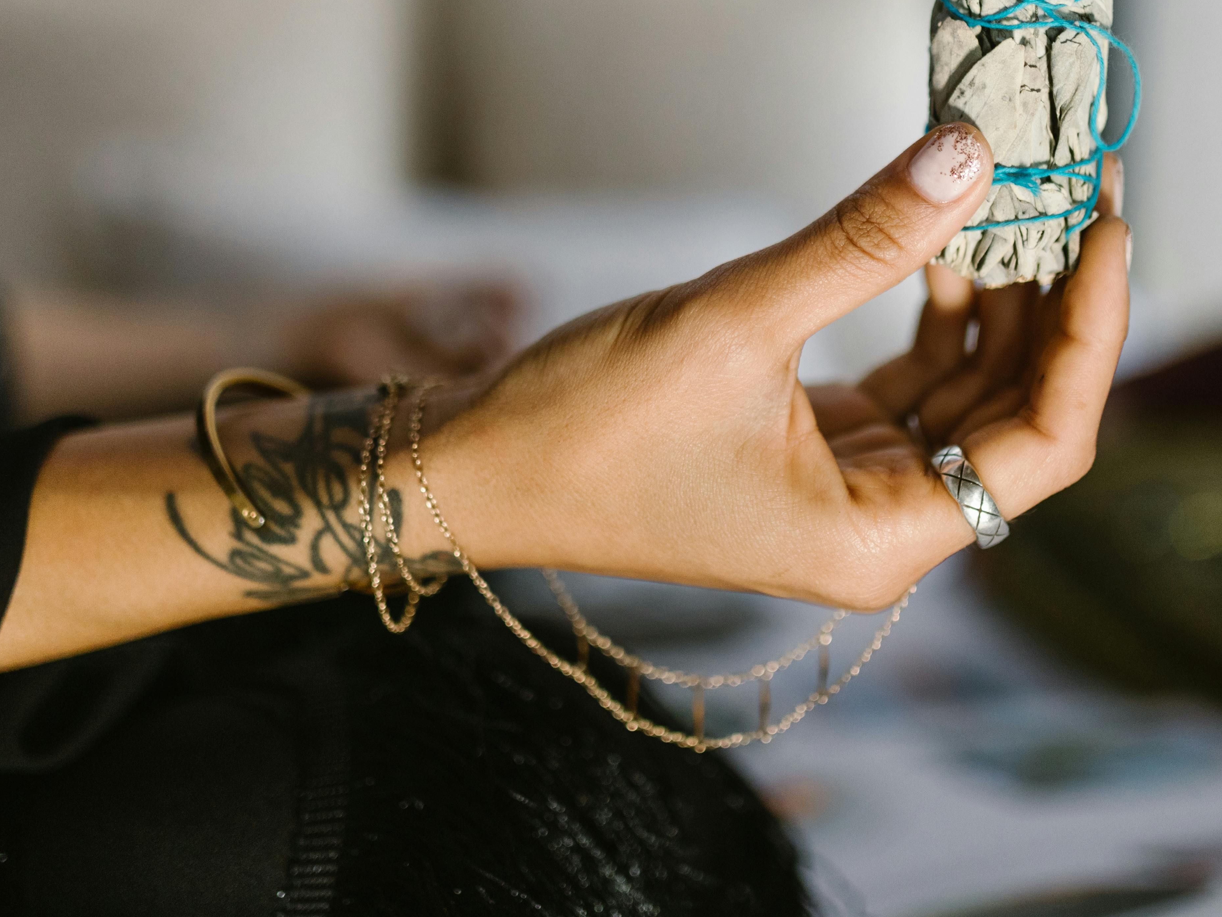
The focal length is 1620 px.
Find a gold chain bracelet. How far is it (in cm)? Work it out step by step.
Position in the image: (573, 610)
Edges: (360, 492), (800, 719)
Size in the image = sqrt((800 - 360)**2 + (719 - 492)**2) = 495 px
Physical size ~ 9.2 cm
Distance = focal length * physical size / size in the image = 1620 * 9.2 / 495 = 30.1 cm
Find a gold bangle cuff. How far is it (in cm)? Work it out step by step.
Position in the image: (216, 434)
Edges: (242, 368), (246, 525)
Size in the image = sqrt((246 - 242)**2 + (525 - 368)**2) = 157 px
Physical size ~ 2.8 cm
Distance = focal length * physical size / size in the image = 1620 * 2.8 / 157 = 28.9 cm
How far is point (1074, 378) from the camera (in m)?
0.28
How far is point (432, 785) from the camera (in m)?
0.30
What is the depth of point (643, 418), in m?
0.27
